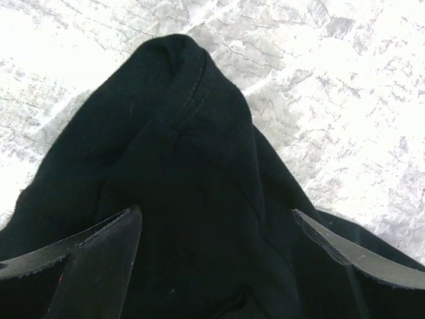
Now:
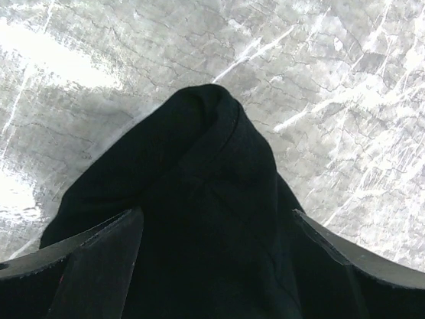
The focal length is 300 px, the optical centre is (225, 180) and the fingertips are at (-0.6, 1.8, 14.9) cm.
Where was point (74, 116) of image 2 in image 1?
[18, 80]
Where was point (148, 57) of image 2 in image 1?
[95, 19]
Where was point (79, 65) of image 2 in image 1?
[19, 25]
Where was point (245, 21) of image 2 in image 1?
out of view
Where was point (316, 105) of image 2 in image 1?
[281, 71]
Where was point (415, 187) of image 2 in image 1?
[393, 159]
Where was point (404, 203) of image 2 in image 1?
[382, 176]
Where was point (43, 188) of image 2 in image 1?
out of view
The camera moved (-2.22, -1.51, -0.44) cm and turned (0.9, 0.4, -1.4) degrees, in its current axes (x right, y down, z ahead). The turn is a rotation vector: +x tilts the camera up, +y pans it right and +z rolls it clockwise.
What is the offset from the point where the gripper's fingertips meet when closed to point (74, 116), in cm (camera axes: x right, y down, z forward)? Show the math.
Same point in image 1: (18, 80)
Lens distortion: small
Without the rotation = (18, 80) rotated by (-0.9, -0.4, 1.4) degrees = (18, 80)
Shift in x = 18 - 74 = -56 px
Pixels from centre = 18 - 225 = -207 px
Depth = (focal length * move right - pixels from centre * move ahead) / shift = (300 * (-2.22) - (-207) * (-0.44)) / (-56) = (-666 - 91.08) / (-56) = -757.08 / (-56) = 13.5 cm
Right of the camera = (x - centre x) * depth / focal length = (74 - 225) * 13.5 / 300 = -6.8 cm
Down from the camera = (y - centre y) * depth / focal length = (116 - 180) * 13.5 / 300 = -2.9 cm
Offset = (right, down, depth) - fingertips = (-6.8, -2.9, 13.5) - (-0.6, 1.8, 14.9) = (-6.2, -4.7, -1.4) cm
Is that point where the fingertips would close? no
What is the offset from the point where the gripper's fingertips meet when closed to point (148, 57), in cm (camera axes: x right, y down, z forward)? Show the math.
Same point in image 1: (95, 19)
Lens distortion: small
Without the rotation = (95, 19) rotated by (-0.9, -0.4, 1.4) degrees = (98, 21)
Shift in x = 98 - 148 = -50 px
Pixels from centre = 98 - 225 = -127 px
Depth = (focal length * move right - pixels from centre * move ahead) / shift = (300 * (-2.22) - (-127) * (-0.44)) / (-50) = (-666 - 55.88) / (-50) = -721.88 / (-50) = 14.4 cm
Right of the camera = (x - centre x) * depth / focal length = (148 - 225) * 14.4 / 300 = -3.7 cm
Down from the camera = (y - centre y) * depth / focal length = (57 - 180) * 14.4 / 300 = -5.9 cm
Offset = (right, down, depth) - fingertips = (-3.7, -5.9, 14.4) - (-0.6, 1.8, 14.9) = (-3.1, -7.7, -0.5) cm
Is that point where the fingertips would close? no
